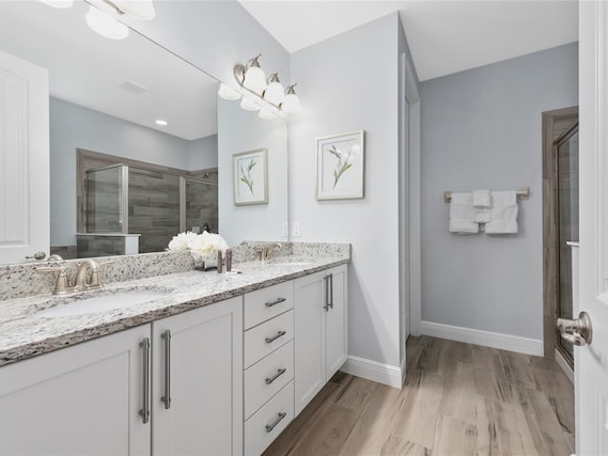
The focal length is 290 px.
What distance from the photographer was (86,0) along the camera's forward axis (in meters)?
1.16

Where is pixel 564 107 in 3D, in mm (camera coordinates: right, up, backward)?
(2101, 973, -2323)

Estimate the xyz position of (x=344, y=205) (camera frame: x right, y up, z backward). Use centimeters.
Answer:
(31, 17, -217)

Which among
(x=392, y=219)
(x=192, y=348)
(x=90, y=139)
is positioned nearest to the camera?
(x=192, y=348)

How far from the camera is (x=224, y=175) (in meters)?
1.87

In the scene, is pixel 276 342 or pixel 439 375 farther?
pixel 439 375

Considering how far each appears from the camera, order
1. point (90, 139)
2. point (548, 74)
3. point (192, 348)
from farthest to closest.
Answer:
point (548, 74)
point (90, 139)
point (192, 348)

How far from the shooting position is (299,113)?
2.38 m

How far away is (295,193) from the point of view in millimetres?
2385

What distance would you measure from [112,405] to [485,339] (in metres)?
2.87

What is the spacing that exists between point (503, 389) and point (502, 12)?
2555 mm

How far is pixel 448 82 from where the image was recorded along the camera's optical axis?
2770mm

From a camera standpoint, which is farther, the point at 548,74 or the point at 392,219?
the point at 548,74

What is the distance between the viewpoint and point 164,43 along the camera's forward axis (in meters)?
1.47

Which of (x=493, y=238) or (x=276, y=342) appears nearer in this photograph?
(x=276, y=342)

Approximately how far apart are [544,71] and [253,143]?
2.48 m

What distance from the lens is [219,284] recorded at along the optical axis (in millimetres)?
1180

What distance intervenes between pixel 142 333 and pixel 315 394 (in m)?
1.27

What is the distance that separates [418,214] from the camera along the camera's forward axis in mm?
2882

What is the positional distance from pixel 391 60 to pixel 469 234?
1677 millimetres

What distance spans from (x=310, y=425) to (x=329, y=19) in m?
2.61

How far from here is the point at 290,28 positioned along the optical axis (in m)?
2.14

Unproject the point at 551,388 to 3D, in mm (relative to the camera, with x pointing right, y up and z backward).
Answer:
(1647, -1064, -1915)
